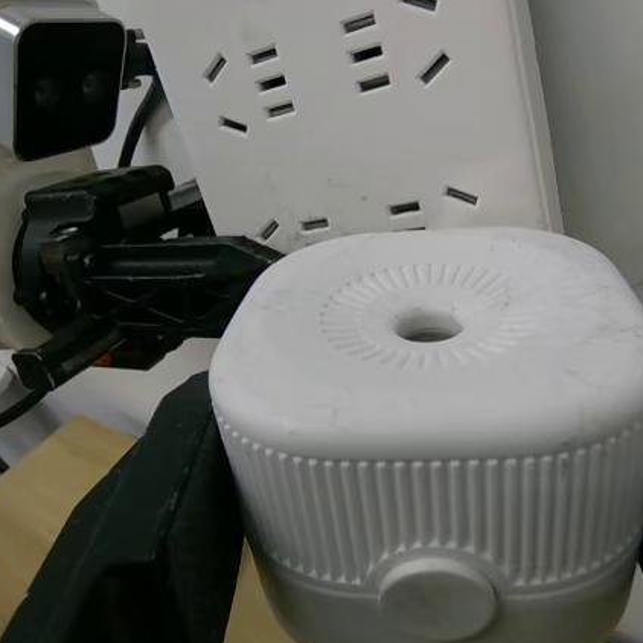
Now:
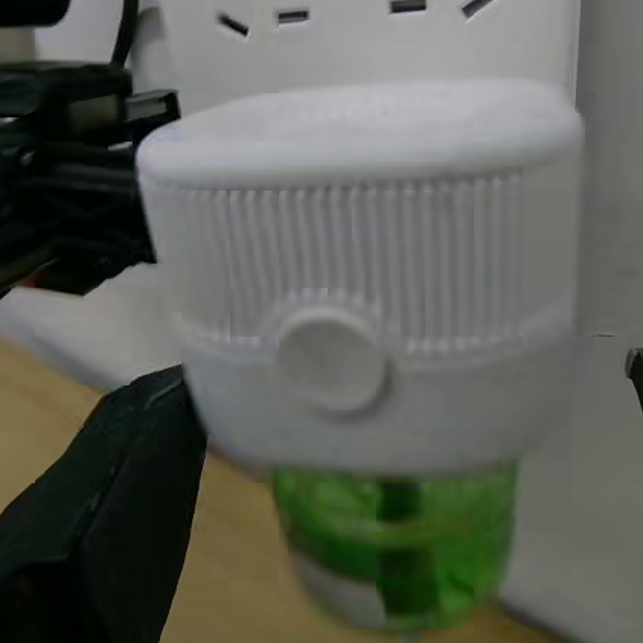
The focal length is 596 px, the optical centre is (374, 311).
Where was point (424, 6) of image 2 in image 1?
[387, 81]
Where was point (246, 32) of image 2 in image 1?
[245, 129]
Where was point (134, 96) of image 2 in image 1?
[175, 189]
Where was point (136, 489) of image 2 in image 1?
on the gripper
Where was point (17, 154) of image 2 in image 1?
[80, 258]
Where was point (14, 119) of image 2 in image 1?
[76, 228]
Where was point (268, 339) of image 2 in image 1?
moved
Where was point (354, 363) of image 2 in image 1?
moved
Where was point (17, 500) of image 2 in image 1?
on the gripper
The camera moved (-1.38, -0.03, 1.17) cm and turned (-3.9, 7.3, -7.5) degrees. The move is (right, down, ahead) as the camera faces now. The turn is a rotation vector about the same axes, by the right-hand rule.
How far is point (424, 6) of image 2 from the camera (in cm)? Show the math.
Match in image 1: (387, 81)
Lens distortion: small
Corrected for the turn = (387, 81) rotated by (3.9, -7.3, 7.5) degrees = (344, 31)
Shift in x = 344 - 424 = -80 px
Pixels from centre = 344 - 374 = -30 px
Depth = (focal length · move right - pixels from centre · move ahead) / shift = (596 · (-1.38) - (-30) · 1.17) / (-80) = (-822.48 - (-35.1)) / (-80) = -787.38 / (-80) = 9.8 cm
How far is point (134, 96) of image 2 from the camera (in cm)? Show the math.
Match in image 1: (175, 189)
Lens distortion: small
Corrected for the turn = (175, 189) rotated by (3.9, -7.3, 7.5) degrees = (104, 106)
Shift in x = 104 - 134 = -30 px
Pixels from centre = 104 - 374 = -270 px
Depth = (focal length · move right - pixels from centre · move ahead) / shift = (596 · (-1.38) - (-270) · 1.17) / (-30) = (-822.48 - (-315.9)) / (-30) = -506.58 / (-30) = 16.9 cm
